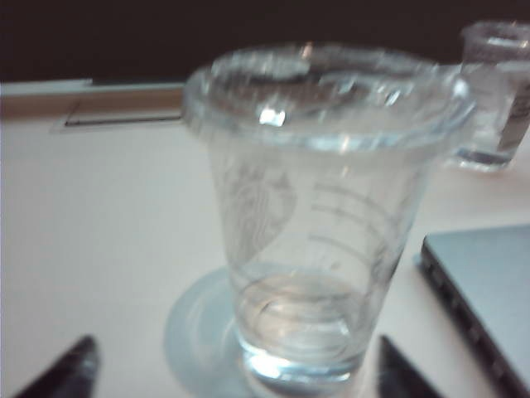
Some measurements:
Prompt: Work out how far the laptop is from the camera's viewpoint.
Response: approx. 234 millimetres

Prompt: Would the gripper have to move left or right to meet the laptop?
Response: right

